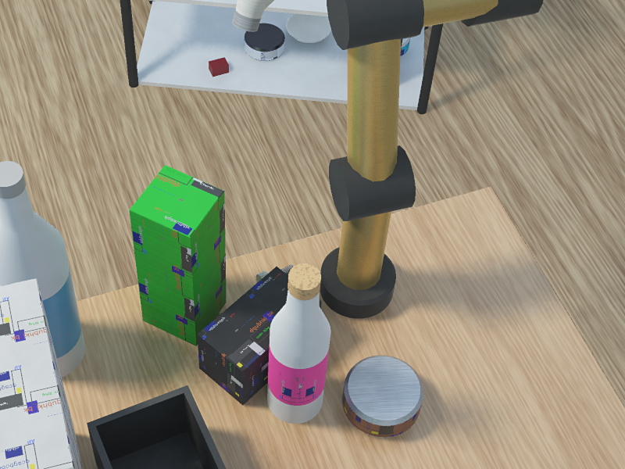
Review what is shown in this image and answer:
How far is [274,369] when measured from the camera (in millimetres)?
1150

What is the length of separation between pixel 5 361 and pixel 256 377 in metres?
0.35

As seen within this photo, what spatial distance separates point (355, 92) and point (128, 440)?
0.42m

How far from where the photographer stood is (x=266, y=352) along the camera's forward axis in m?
1.19

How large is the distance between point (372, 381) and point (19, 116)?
1.30 meters

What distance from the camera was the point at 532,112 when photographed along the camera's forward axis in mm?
2356

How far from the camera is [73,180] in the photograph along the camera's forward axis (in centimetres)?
218.6

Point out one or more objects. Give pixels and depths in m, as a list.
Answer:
- bottle (41,261): 1.083 m
- box (244,338): 1.194 m

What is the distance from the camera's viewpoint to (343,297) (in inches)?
50.28

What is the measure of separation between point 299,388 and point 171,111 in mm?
1247

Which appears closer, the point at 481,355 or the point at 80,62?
the point at 481,355

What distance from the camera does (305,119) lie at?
7.583 feet

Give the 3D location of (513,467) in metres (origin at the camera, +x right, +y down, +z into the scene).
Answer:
(0.211, 0.244, 1.201)

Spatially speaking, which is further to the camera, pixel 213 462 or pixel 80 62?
pixel 80 62

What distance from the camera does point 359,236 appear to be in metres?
1.21

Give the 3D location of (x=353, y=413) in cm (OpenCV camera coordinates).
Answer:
(4.3, 18.8, 119.9)

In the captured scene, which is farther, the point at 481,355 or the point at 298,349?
the point at 481,355

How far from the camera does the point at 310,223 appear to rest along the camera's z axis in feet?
7.06
